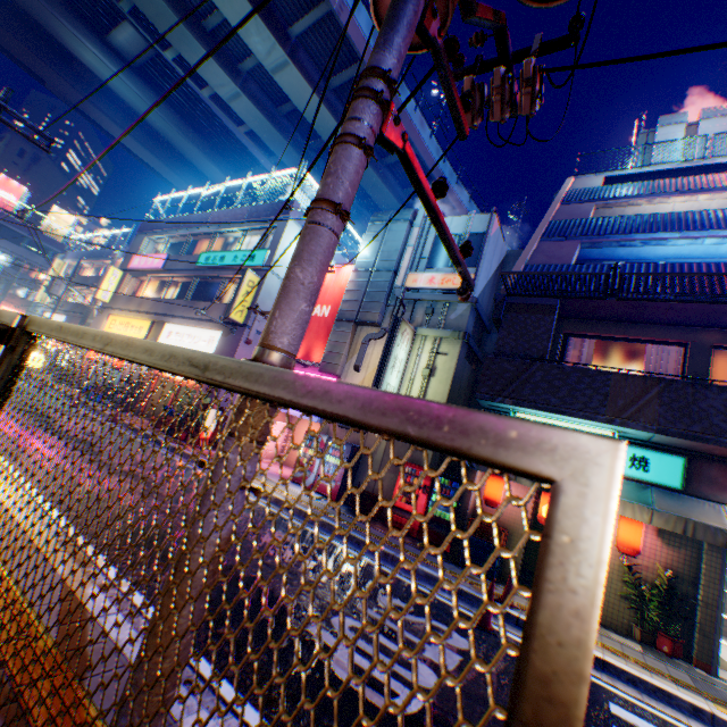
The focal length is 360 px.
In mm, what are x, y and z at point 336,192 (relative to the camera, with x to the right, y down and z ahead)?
(-142, -910, 1935)

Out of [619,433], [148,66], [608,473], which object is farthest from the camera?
[148,66]

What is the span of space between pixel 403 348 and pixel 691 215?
9777 millimetres

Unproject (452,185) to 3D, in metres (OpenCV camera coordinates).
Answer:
(7.93, -15.80, 32.31)

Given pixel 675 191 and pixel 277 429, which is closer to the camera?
pixel 675 191

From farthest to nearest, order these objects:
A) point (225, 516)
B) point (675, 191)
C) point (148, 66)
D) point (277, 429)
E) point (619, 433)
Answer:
point (148, 66) > point (277, 429) > point (675, 191) > point (619, 433) > point (225, 516)

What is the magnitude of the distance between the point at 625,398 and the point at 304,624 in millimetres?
9435

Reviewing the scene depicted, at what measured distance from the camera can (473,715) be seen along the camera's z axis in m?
3.96

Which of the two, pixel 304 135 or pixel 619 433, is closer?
pixel 619 433

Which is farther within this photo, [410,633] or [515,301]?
[515,301]

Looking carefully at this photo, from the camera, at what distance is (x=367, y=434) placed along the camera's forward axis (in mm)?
14102

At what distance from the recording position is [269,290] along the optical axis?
58.6ft

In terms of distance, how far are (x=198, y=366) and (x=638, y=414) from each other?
9.38 meters

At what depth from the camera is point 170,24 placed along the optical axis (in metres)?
22.7

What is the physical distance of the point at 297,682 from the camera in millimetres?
3598

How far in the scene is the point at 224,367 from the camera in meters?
0.82

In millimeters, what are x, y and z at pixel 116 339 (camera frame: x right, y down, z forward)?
(-769, -76, 1131)

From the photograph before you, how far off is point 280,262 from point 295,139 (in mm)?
18031

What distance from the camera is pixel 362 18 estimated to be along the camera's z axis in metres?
22.2

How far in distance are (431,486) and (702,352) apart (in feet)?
25.3

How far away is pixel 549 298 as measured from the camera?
376 inches

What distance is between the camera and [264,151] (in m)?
33.8

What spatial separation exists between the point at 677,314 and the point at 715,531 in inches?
187
